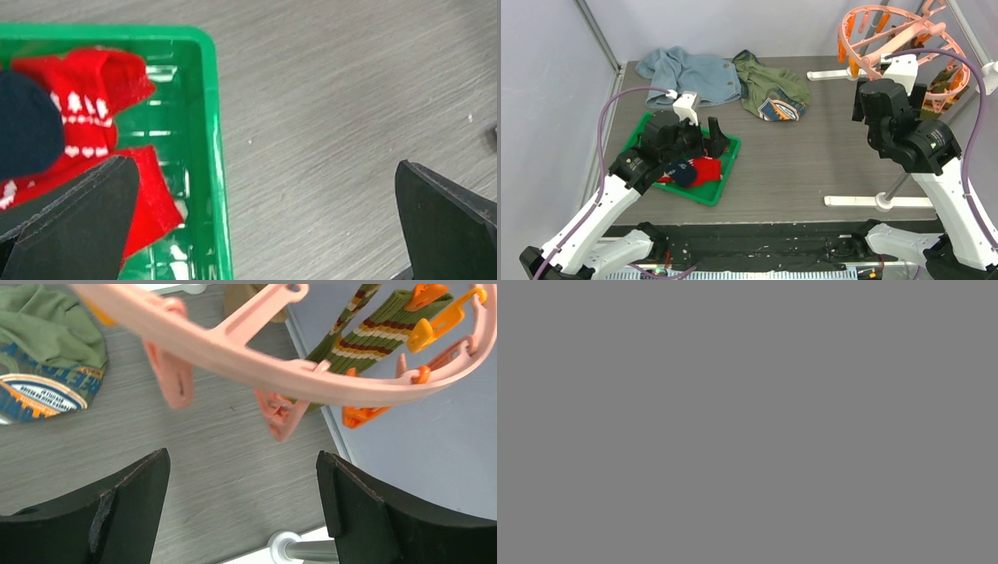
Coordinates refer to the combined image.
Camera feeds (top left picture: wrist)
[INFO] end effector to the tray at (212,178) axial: 8.8 cm
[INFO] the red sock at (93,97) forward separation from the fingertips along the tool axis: 12.8 cm
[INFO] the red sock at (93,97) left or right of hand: left
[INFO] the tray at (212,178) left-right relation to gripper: left
